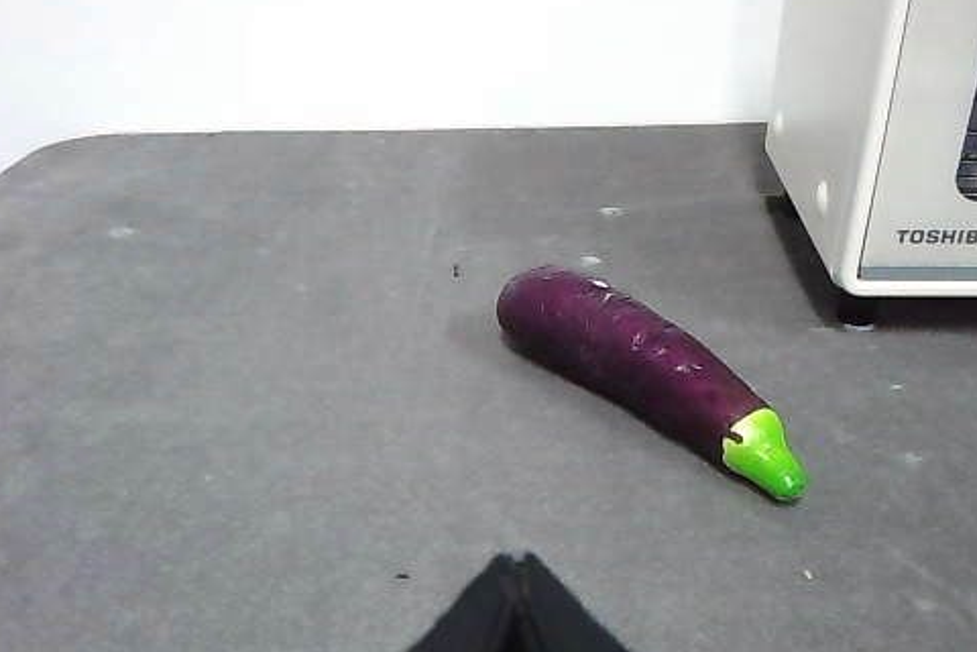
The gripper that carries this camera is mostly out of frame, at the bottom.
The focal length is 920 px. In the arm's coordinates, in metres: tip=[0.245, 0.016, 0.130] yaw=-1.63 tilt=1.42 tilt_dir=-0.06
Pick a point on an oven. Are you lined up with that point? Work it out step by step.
Oven: pixel (866, 113)
Spot straight below the gripper: below the picture
Offset right in the picture ≈ 0.143 m
Offset up in the picture ≈ 0.300 m
Picture right, in the arm's axes = (cos(yaw), sin(yaw)) = (cos(-1.63), sin(-1.63)) = (-0.059, -0.998)
Picture up, in the arm's axes = (-sin(yaw), cos(yaw)) = (0.998, -0.059)
Move = offset right · picture right + offset up · picture up = 0.143 · (-0.059, -0.998) + 0.300 · (0.998, -0.059) = (0.291, -0.160) m
Target = tip + move = (0.245, 0.016) + (0.291, -0.160) = (0.536, -0.144) m
Length of the move = √(0.291² + (-0.160)²) = 0.332 m
Lined up (within 0.02 m)? 0.332 ≥ 0.02, so no
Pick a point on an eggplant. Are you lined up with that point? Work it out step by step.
Eggplant: pixel (631, 349)
Spot straight below the gripper: below the picture
Offset right in the picture ≈ 0.044 m
Offset up in the picture ≈ 0.236 m
Picture right, in the arm's axes = (cos(yaw), sin(yaw)) = (cos(-1.63), sin(-1.63)) = (-0.059, -0.998)
Picture up, in the arm's axes = (-sin(yaw), cos(yaw)) = (0.998, -0.059)
Move = offset right · picture right + offset up · picture up = 0.044 · (-0.059, -0.998) + 0.236 · (0.998, -0.059) = (0.233, -0.058) m
Target = tip + move = (0.245, 0.016) + (0.233, -0.058) = (0.478, -0.042) m
Length of the move = √(0.233² + (-0.058)²) = 0.240 m
Lined up (within 0.02 m)? 0.240 ≥ 0.02, so no
